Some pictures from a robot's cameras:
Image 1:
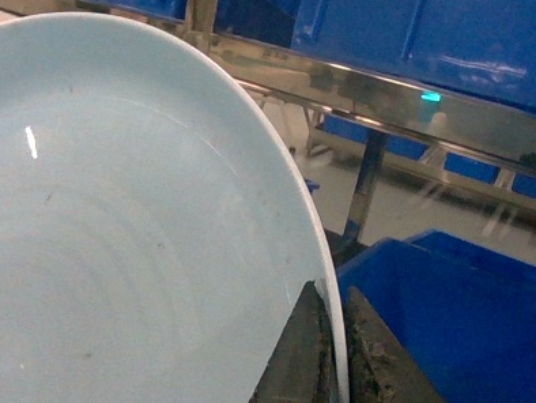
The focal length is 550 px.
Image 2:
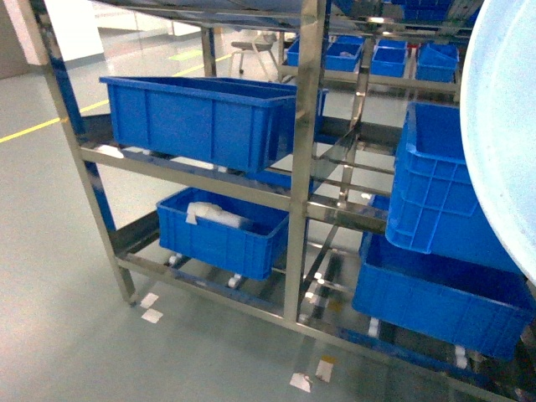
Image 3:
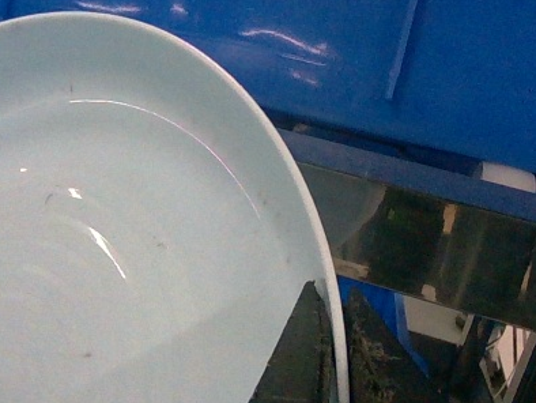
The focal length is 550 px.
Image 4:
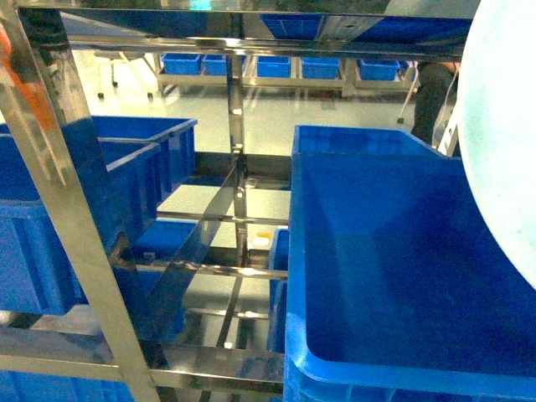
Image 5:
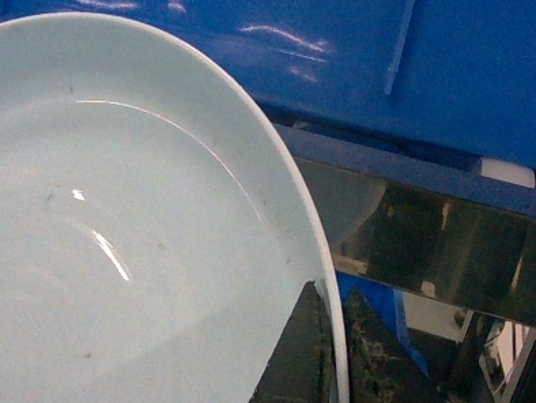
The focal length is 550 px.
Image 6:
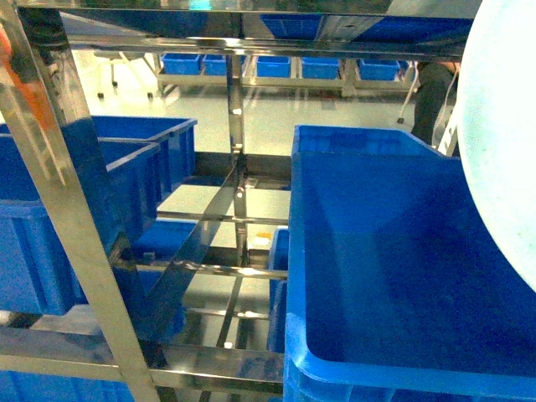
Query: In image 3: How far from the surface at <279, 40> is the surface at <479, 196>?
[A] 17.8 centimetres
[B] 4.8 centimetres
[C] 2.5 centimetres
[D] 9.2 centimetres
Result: [D]
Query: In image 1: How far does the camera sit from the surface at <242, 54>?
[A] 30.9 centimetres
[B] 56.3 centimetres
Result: [B]
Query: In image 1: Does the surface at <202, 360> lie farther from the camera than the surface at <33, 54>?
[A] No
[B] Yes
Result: [A]
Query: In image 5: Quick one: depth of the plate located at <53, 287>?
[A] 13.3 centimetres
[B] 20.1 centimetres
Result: [A]
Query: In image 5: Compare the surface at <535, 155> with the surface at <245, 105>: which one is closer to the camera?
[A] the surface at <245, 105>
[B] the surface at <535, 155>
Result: [A]
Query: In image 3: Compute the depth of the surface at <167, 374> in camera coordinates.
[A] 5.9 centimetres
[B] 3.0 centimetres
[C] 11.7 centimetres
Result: [C]
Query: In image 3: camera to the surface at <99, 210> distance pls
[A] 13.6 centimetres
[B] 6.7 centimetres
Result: [A]
